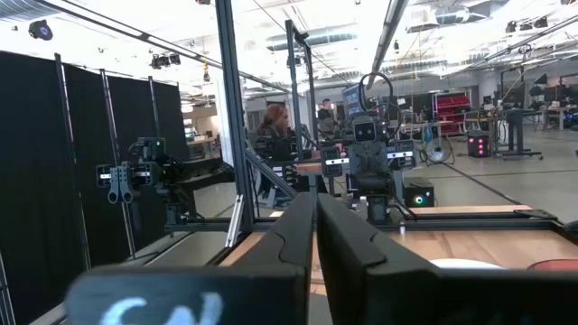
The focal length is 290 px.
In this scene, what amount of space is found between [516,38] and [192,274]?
197.56 inches

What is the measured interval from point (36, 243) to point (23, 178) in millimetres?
345

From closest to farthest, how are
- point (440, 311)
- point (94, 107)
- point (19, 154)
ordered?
1. point (440, 311)
2. point (19, 154)
3. point (94, 107)

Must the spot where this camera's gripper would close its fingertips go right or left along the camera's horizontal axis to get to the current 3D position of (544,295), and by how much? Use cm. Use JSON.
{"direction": "right", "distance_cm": 2.0}

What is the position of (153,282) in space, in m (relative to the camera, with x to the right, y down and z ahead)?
(-0.016, 0.014, 0.034)

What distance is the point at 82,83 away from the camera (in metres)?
1.804

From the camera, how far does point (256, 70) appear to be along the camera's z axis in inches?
152.86

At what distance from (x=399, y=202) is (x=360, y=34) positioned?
3.573 metres

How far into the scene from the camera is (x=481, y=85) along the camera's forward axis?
401.3 centimetres

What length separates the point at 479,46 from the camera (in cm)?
382.9

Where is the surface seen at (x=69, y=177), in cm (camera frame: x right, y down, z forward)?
(-127.6, 10.2, 169.5)

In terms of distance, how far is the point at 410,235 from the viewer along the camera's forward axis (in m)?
0.693

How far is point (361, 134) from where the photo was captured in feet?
2.033

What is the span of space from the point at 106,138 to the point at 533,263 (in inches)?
87.61

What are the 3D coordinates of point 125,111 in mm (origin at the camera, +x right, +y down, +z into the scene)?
(-1165, -350, 2090)

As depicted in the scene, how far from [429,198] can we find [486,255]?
1899 mm

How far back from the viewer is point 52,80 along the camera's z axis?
1640 mm

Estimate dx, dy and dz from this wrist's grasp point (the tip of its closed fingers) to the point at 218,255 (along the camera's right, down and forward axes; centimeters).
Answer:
(-17.5, 20.8, 58.7)

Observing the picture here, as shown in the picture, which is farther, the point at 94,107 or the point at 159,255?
the point at 159,255

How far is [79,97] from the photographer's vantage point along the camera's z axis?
5.830ft

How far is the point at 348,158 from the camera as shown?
2.103 feet

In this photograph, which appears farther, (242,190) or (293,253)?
(242,190)

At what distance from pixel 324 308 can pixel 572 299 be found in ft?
1.576

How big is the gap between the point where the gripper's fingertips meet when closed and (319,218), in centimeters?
1.0

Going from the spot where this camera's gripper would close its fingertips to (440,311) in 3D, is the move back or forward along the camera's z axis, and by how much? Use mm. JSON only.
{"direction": "back", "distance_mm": 73}

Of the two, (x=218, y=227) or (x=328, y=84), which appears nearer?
(x=218, y=227)

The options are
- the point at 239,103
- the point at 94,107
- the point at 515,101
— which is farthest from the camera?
the point at 515,101
